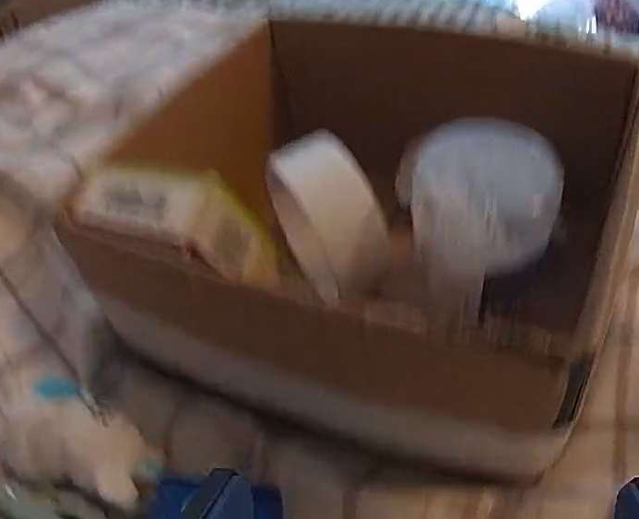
[request] Depth reading at the cardboard box at (362, 354)?
[reply] ~17.4 cm.
[request] I want to know how far the surface at (393, 120) is from the camera.
[reply] ~33.1 cm.
